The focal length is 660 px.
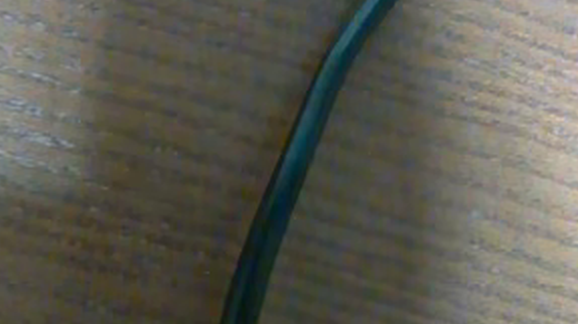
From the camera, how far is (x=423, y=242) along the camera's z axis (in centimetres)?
11.0

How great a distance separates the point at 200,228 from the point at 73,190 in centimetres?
2.0

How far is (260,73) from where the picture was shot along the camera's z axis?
0.104 metres

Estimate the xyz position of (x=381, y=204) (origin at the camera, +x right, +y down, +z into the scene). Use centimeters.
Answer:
(1.4, 0.7, 10.9)

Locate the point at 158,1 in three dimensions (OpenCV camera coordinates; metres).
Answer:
(-0.020, -0.025, 0.100)

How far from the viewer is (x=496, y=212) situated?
0.114m

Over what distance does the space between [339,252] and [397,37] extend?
36 millimetres

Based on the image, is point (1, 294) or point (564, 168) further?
point (564, 168)

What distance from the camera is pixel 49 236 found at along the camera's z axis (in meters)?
0.093

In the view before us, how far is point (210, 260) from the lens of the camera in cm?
10.0

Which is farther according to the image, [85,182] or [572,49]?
[572,49]

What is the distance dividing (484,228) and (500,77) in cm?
2.5

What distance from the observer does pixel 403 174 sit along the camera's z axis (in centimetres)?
11.0

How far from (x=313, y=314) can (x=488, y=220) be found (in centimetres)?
3.3

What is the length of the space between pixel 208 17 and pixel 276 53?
12 mm

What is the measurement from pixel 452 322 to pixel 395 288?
0.037 ft

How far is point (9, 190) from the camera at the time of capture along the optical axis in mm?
92

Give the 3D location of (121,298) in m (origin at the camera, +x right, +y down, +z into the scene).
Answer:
(-0.025, 0.021, 0.096)

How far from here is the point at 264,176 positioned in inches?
4.07

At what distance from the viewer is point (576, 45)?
120mm
